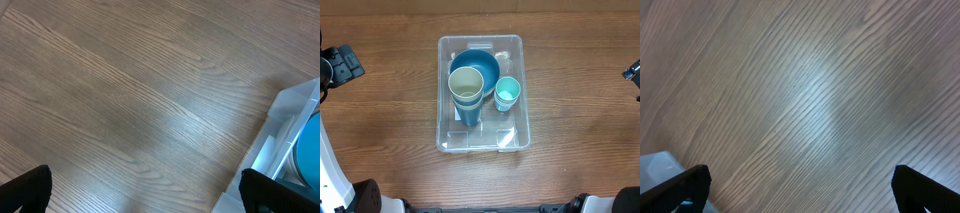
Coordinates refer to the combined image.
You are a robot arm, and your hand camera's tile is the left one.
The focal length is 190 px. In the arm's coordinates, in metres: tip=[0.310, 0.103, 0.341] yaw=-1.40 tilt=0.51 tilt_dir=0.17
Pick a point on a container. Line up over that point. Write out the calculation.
Container: pixel (289, 115)
Going straight down, the gripper lands at: (147, 130)
Offset right in the picture ≈ 0.282 m
Offset up in the picture ≈ 0.035 m
Picture right, in the arm's axes = (cos(yaw), sin(yaw)) = (cos(-1.40), sin(-1.40)) = (0.170, -0.985)
Picture up, in the arm's axes = (-sin(yaw), cos(yaw)) = (0.985, 0.170)
Move = offset right × picture right + offset up × picture up = 0.282 × (0.170, -0.985) + 0.035 × (0.985, 0.170) = (0.082, -0.272) m
New position = tip + move = (0.310, 0.103) + (0.082, -0.272) = (0.392, -0.169) m
Length of the move = √(0.082² + (-0.272)²) = 0.284 m
Already lined up (within 0.02 m)? 0.284 ≥ 0.02, so no
